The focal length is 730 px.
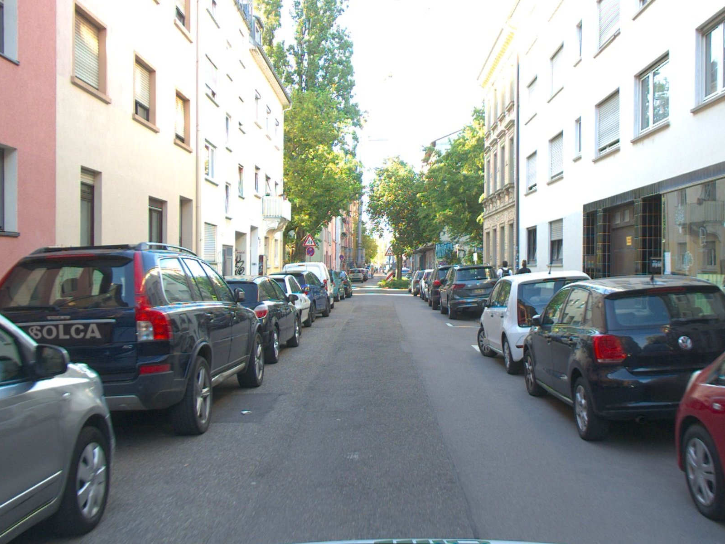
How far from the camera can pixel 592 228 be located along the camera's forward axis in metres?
20.6

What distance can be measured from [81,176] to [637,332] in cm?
1209

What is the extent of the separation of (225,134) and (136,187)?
34.9ft

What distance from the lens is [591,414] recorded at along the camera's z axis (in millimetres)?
6878

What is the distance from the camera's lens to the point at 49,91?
13.4 metres

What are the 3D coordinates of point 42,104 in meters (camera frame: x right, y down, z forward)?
(-5.65, -2.83, 13.18)

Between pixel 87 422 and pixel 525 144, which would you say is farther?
pixel 525 144

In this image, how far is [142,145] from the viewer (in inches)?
735

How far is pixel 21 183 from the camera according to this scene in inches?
491

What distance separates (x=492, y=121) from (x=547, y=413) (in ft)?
106

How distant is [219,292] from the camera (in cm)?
813

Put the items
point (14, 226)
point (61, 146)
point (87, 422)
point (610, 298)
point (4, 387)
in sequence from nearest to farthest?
point (4, 387) → point (87, 422) → point (610, 298) → point (14, 226) → point (61, 146)

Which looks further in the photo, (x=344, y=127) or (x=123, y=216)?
(x=344, y=127)

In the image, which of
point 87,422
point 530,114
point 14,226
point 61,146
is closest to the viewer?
point 87,422

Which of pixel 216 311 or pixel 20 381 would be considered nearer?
pixel 20 381

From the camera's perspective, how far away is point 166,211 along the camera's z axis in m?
21.0

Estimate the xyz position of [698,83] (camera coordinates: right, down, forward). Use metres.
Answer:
(6.26, -3.35, 13.38)

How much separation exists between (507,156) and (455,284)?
41.3ft

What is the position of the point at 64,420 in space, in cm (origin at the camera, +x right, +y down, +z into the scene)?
(-166, 79, 417)

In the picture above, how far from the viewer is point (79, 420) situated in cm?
423

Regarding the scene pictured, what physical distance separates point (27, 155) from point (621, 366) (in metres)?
10.5

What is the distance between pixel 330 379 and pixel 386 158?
5246 centimetres

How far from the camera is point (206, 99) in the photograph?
25154 millimetres
